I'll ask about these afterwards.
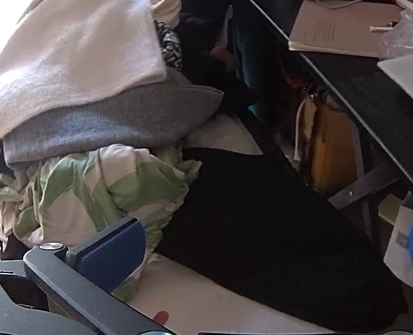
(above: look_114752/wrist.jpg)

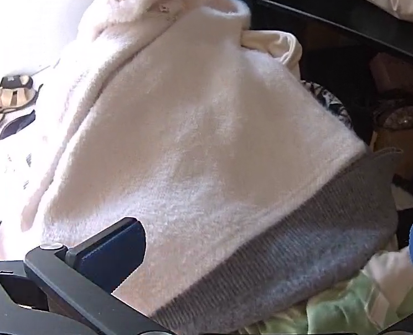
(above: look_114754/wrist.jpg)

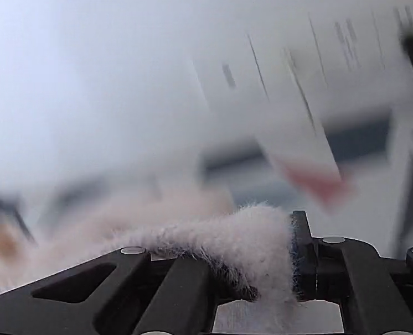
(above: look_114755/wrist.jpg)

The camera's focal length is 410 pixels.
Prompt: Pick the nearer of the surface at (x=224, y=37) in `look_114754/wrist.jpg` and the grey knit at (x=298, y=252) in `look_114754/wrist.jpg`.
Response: the grey knit at (x=298, y=252) in `look_114754/wrist.jpg`

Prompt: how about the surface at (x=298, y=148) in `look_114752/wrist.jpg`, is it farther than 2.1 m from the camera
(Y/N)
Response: N

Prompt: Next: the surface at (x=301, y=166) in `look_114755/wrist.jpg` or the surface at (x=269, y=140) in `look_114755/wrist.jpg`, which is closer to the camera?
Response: the surface at (x=301, y=166) in `look_114755/wrist.jpg`

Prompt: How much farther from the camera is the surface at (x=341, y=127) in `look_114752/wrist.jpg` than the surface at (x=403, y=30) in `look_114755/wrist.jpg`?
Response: 0.492 m

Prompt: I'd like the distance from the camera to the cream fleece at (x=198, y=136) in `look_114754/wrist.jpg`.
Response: about 0.441 m

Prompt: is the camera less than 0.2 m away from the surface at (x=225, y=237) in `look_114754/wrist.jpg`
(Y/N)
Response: N

